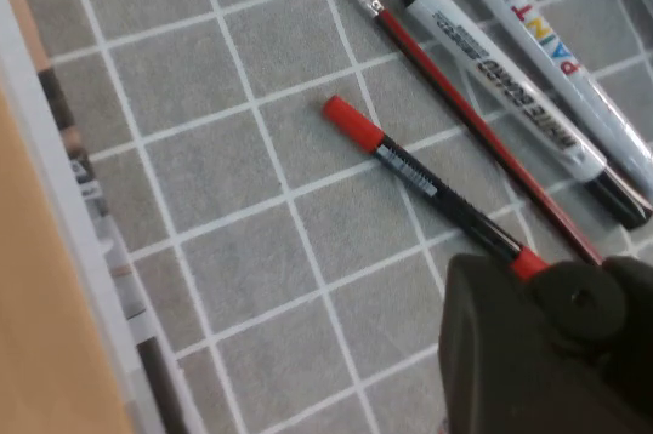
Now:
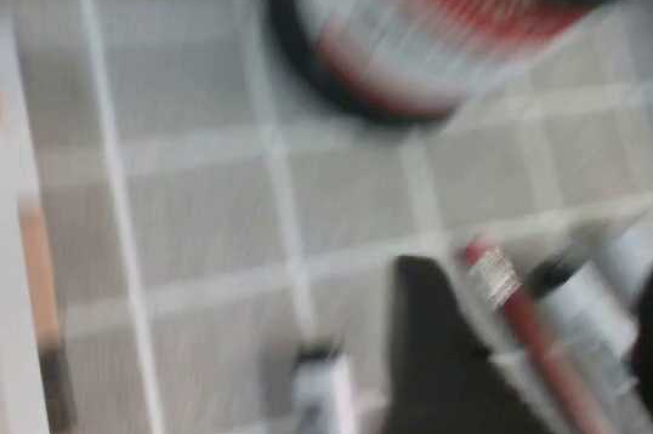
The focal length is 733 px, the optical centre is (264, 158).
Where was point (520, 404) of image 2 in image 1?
on the gripper
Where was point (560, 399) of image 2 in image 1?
[432, 85]
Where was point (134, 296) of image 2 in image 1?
[101, 42]
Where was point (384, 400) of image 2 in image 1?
[298, 98]
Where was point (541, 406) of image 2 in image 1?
[419, 91]
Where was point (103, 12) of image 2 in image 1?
out of view
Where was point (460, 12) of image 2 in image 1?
out of view
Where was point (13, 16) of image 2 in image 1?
out of view
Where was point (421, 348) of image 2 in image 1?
on the gripper
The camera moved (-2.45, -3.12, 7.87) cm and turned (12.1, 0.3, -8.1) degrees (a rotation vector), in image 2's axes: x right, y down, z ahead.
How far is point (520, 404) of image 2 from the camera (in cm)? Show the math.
Same point in image 1: it moves with the camera, so can't triangulate
Depth ≈ 7.1 cm
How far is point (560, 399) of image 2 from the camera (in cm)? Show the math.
Same point in image 1: (432, 85)
Lens distortion: small
Corrected for the turn = (432, 85) rotated by (-12.1, -0.3, 8.1) degrees = (426, 264)
Parallax in y = 264 − 399 = -135 px
Pixels from centre = 264 − 158 = 106 px
Depth = (focal length × move down − pixels from centre × move ahead) / parallax = (733 × (-3.12) − 106 × 7.87) / (-135) = (-2286.96 − 834.22) / (-135) = -3121.18 / (-135) = 23.1 cm
